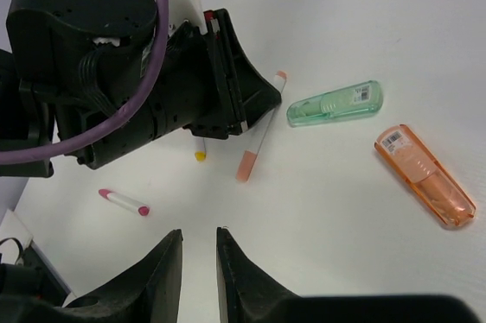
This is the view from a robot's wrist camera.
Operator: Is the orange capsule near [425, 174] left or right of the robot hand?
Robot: right
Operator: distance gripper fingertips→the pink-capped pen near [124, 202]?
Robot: 33.7 centimetres
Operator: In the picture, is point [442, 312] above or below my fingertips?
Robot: below
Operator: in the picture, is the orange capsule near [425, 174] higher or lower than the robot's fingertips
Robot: higher
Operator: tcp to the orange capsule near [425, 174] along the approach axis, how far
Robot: 7.6 centimetres
